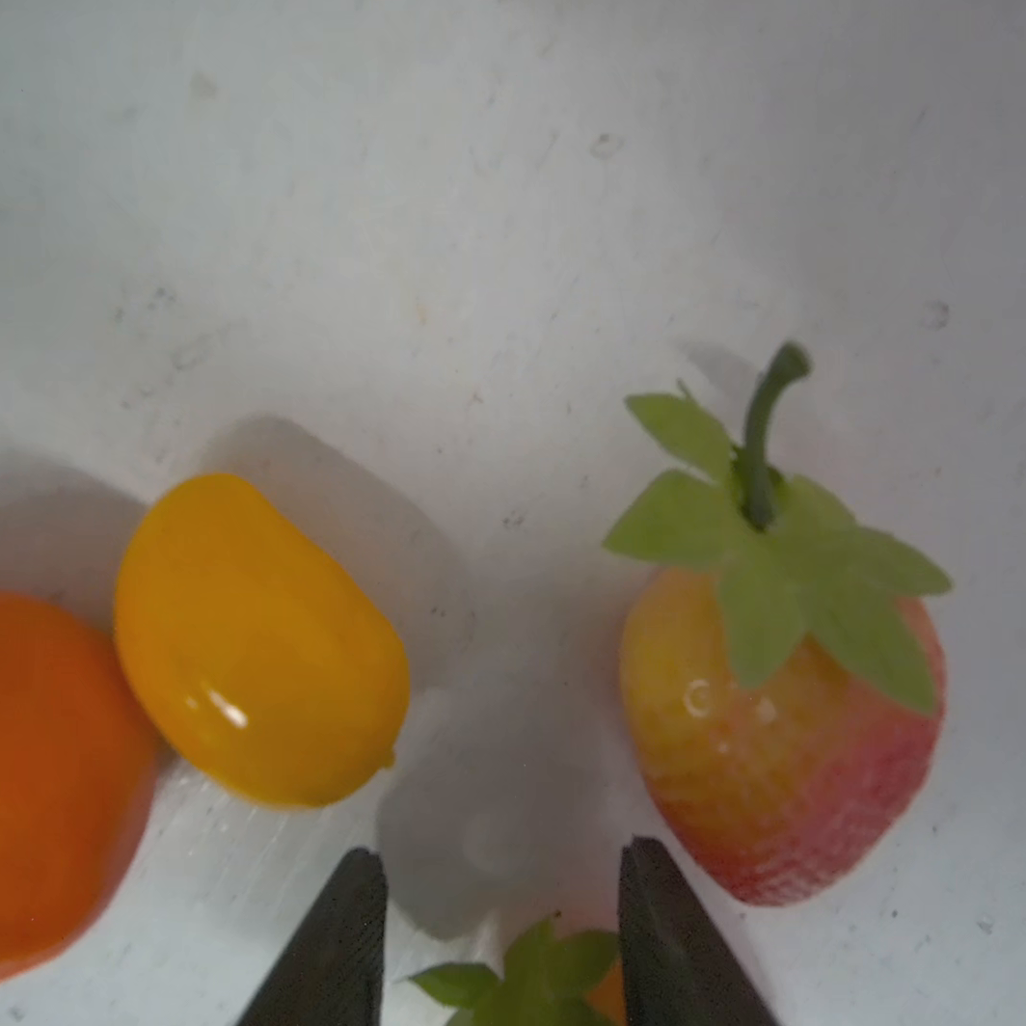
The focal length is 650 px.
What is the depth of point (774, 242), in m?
0.10
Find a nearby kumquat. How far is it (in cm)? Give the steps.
Location: (253, 638)
Endpoints: (135, 534), (374, 774)
Apparent size = sqrt((374 - 135)^2 + (774 - 534)^2) = 339 px
True size: about 4.0 cm
Depth = focal length * true size / apparent size = 650 * 4.0 / 339 = 7.7 cm
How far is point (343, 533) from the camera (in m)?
0.09
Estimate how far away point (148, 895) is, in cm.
9.5
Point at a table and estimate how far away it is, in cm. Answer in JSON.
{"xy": [390, 221], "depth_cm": 8.7}
